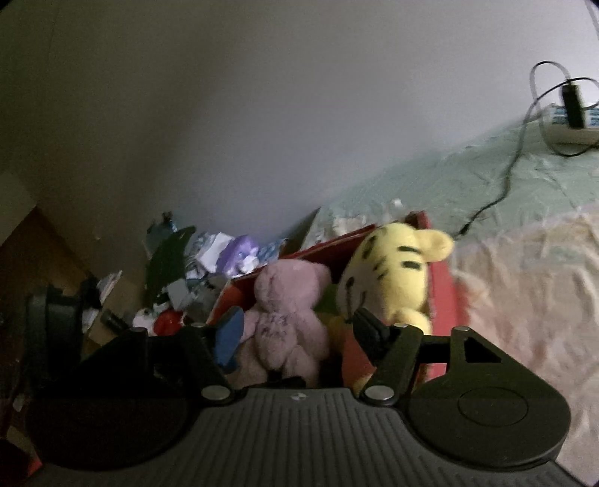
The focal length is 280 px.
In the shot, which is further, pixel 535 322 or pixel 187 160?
pixel 187 160

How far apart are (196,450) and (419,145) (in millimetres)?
623

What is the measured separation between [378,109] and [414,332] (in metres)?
0.541

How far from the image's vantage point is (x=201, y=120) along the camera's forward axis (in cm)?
66.6

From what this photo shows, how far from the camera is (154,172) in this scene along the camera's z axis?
0.851 meters

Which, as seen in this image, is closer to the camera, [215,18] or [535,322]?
[535,322]

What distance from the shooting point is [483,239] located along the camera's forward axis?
0.321 m

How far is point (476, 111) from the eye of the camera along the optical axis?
439mm

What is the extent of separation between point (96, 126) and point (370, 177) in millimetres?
998

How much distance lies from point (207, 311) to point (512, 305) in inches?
24.19

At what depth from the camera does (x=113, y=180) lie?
95.9cm

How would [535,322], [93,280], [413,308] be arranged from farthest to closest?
[93,280]
[535,322]
[413,308]

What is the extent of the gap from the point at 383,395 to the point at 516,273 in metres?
0.307

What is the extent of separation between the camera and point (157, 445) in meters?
0.034

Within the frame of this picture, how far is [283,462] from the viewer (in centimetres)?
3.5

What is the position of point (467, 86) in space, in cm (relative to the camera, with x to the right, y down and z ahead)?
(32.6, -30.5, 41.3)

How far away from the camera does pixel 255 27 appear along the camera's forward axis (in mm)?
459

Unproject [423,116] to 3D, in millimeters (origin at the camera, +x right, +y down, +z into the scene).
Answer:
(252, -258, 494)

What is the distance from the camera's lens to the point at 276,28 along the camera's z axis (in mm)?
452

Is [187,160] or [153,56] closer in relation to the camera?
[153,56]

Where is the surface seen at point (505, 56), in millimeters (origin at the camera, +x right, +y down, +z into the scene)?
(390, -355, 332)

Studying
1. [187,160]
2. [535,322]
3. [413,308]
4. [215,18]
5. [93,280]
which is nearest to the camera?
[413,308]

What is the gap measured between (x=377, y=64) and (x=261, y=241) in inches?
25.02
